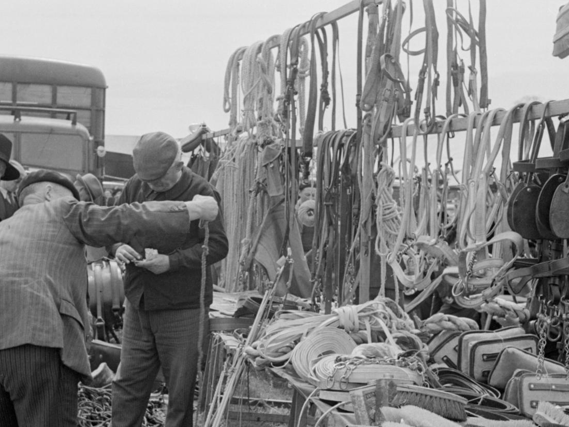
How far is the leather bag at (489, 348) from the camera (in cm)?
425.4
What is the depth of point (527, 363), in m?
4.07
